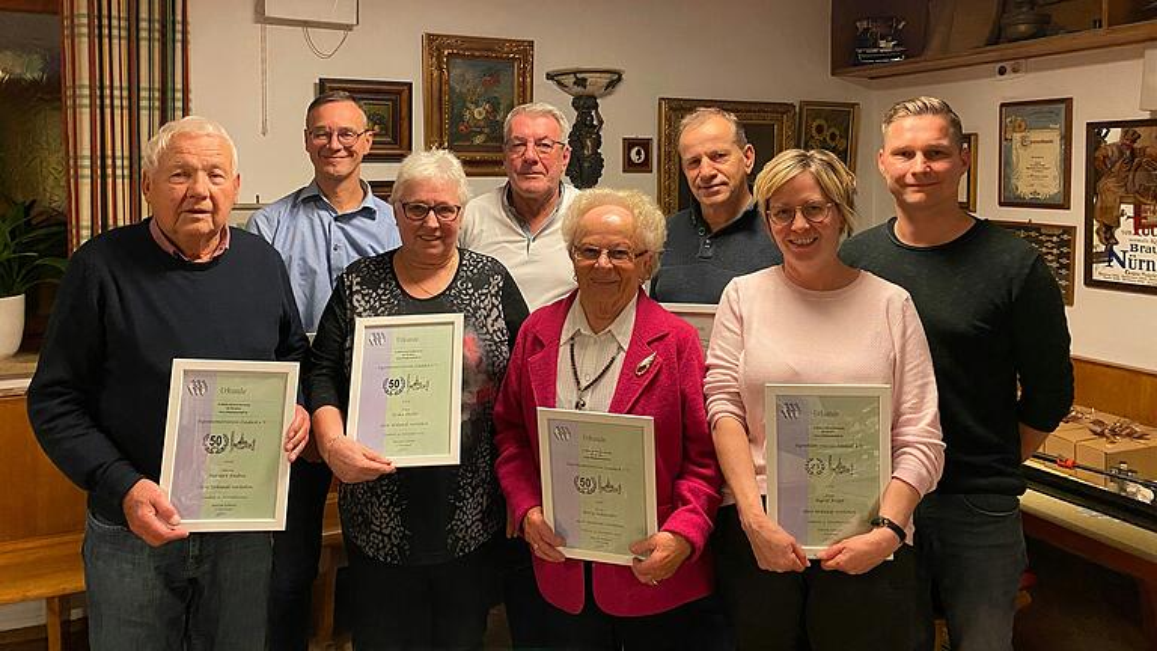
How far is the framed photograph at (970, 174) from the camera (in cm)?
442.6
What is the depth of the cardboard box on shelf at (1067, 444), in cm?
308.2
